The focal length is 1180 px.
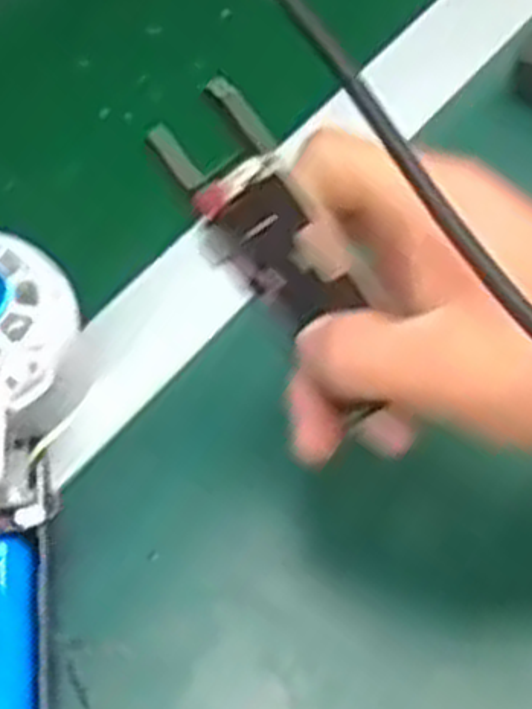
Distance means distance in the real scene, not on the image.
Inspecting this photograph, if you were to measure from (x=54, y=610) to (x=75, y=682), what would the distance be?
2.4 cm

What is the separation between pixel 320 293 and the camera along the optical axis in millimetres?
328

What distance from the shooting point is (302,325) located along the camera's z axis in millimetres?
337

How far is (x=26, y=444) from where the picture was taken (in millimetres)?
370

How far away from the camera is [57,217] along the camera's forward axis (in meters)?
0.480

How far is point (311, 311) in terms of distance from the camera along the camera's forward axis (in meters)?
0.332

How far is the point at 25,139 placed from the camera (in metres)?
0.508

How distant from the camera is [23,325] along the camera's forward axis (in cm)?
36.9

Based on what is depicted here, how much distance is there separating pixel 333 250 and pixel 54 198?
0.197 metres

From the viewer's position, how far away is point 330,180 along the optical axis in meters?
0.333

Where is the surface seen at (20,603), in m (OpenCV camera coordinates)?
(-0.071, 0.072, 0.353)

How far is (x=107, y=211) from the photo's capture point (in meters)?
0.478

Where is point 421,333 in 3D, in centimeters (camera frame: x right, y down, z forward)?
(4.1, -0.6, 30.9)

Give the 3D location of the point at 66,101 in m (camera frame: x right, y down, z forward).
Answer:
(-0.088, -0.112, 0.515)
